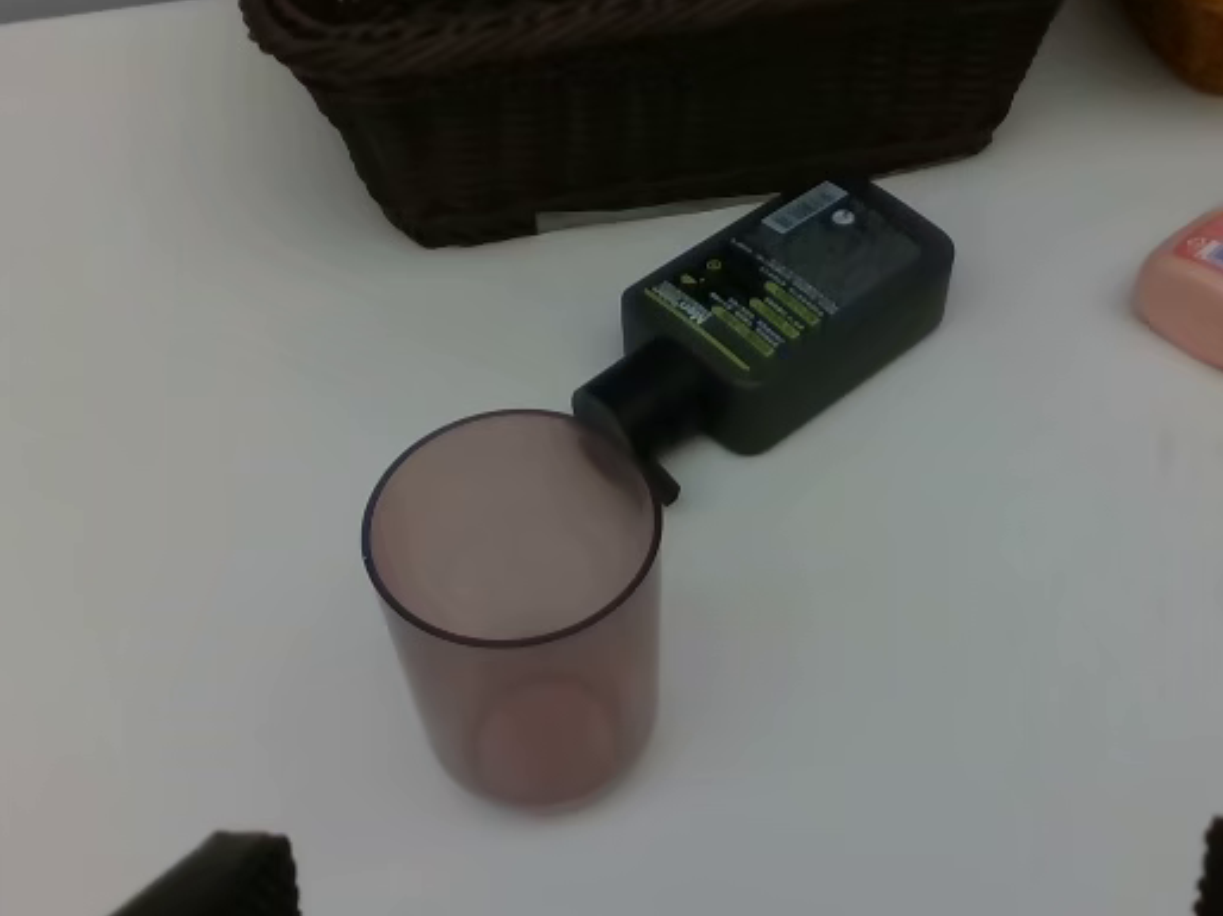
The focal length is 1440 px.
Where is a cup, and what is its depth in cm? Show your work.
Position in the image: (515, 605)
Edge pixels: (515, 410), (515, 807)
Apparent size = 807 - 410 = 397 px
True size ≈ 10.8 cm
Depth = focal length × true size / apparent size = 1440 × 10.8 / 397 = 39.2 cm
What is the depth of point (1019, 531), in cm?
45.5
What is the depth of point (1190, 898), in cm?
37.9
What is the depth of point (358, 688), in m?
0.42
